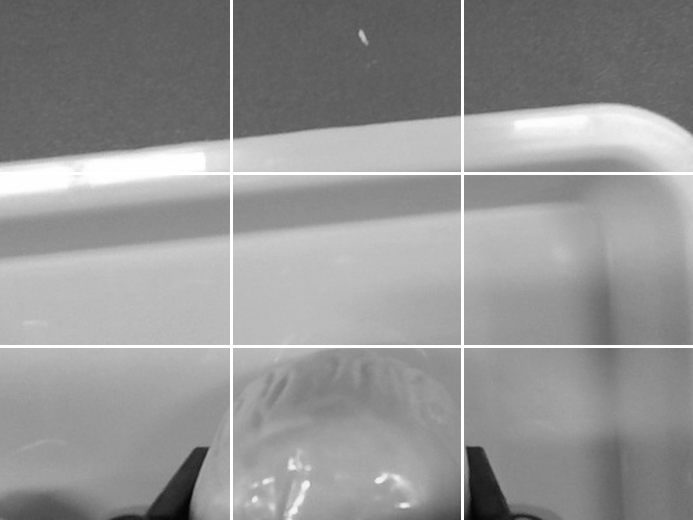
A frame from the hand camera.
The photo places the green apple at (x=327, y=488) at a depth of 10.7 cm.
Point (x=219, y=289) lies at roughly 16.9 cm from the camera.
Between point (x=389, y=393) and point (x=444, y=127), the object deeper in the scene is point (x=444, y=127).
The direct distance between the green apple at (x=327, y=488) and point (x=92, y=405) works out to 9.9 cm.
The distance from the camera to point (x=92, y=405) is 17.0 cm.
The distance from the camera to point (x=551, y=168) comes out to 15.4 cm.
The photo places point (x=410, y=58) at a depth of 17.0 cm.
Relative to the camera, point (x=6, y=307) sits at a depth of 16.9 cm.
